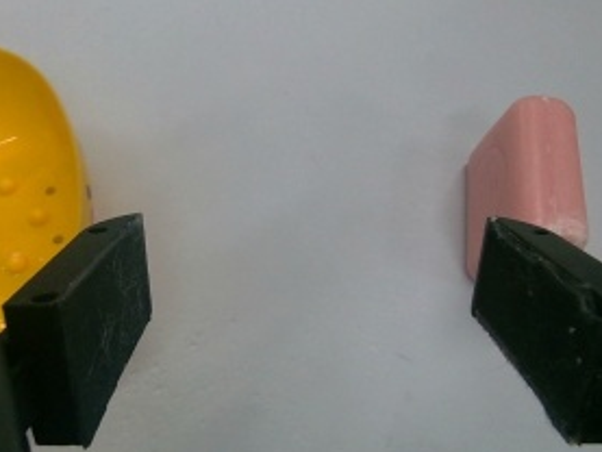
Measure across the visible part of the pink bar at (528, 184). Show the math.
True size ≈ 5.5 cm
Opposite edges: (465, 190), (582, 179)
Size in pixels = √((582 − 465)² + (190 − 179)²) = 118 px
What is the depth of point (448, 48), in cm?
29.2
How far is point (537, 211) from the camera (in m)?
0.18
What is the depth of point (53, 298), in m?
0.07
